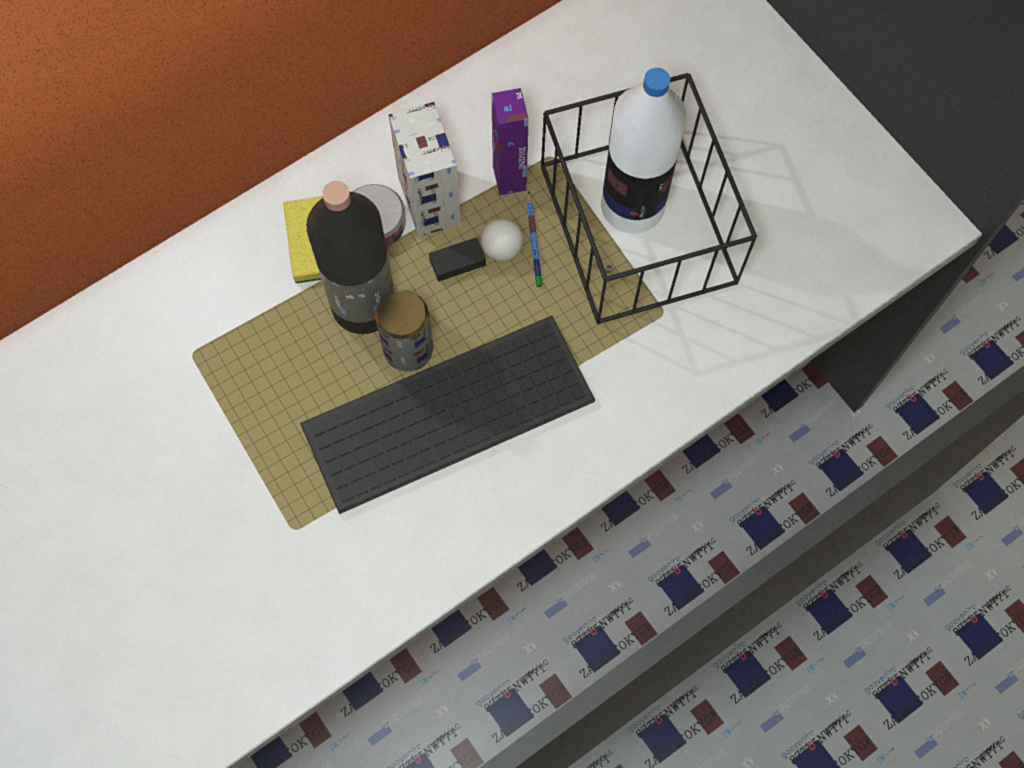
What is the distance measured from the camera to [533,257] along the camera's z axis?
1.78m

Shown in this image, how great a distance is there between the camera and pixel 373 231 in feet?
5.03

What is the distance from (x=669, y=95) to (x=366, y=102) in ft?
2.59

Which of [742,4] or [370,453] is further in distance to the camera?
[742,4]

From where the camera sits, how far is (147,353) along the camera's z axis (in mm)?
1741

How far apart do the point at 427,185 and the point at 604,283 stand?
25.8 centimetres

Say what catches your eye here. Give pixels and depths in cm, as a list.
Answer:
- can (404,330): 162.2 cm
- box (426,168): 164.9 cm

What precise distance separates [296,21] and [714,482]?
1119mm

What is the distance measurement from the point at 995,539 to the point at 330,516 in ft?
4.40

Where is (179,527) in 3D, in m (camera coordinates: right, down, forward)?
(-0.417, 0.180, 1.662)

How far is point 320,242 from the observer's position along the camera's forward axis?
1527 mm

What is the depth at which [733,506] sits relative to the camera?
7.975ft

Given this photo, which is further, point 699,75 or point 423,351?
point 699,75

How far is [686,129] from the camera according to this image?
1.86 m

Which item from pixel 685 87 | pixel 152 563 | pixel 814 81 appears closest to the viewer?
pixel 152 563

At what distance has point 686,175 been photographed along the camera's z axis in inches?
72.23

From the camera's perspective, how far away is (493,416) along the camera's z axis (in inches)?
66.74

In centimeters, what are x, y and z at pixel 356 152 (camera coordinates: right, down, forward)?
(-21.6, -32.2, 184.5)
